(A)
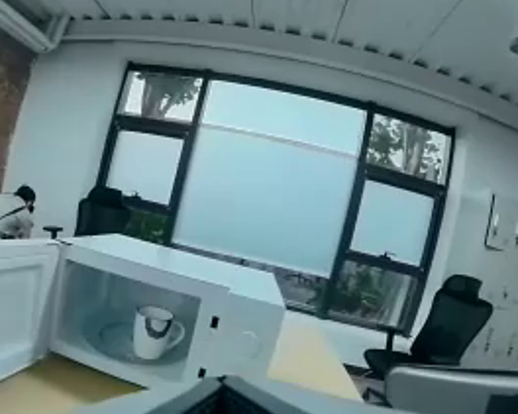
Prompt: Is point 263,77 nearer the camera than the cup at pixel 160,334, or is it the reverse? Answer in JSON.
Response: {"estimate": "cup at pixel 160,334"}

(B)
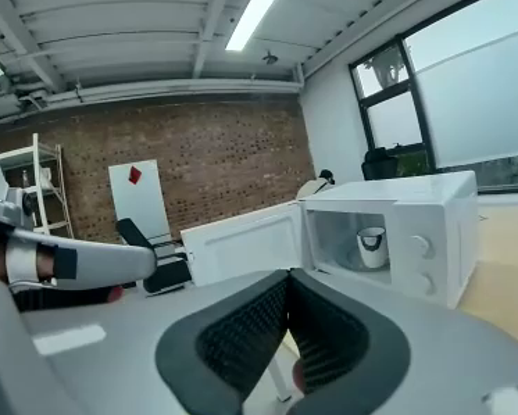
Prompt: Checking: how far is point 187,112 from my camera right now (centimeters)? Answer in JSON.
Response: {"estimate_cm": 296}

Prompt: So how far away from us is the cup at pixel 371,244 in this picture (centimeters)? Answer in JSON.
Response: {"estimate_cm": 49}

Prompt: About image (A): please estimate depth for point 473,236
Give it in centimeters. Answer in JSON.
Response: {"estimate_cm": 257}

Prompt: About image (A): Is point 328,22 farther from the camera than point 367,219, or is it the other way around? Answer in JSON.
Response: {"estimate": "point 367,219"}

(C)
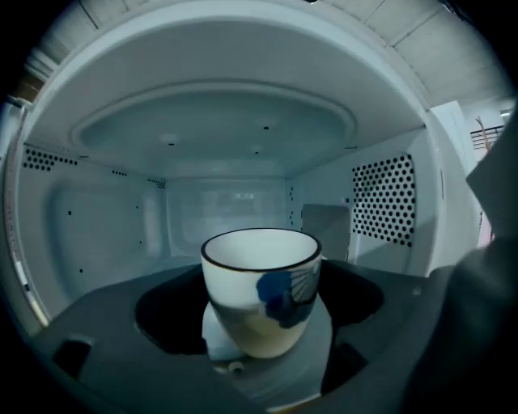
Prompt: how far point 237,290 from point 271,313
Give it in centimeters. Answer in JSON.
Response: {"estimate_cm": 3}

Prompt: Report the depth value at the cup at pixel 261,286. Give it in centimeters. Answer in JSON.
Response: {"estimate_cm": 6}

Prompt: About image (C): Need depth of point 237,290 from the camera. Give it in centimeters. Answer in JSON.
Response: {"estimate_cm": 6}

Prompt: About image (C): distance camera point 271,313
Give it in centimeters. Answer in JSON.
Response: {"estimate_cm": 7}

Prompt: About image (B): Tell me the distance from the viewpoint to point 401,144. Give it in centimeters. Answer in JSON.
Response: {"estimate_cm": 231}

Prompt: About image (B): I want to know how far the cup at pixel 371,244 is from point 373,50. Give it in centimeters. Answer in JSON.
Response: {"estimate_cm": 311}

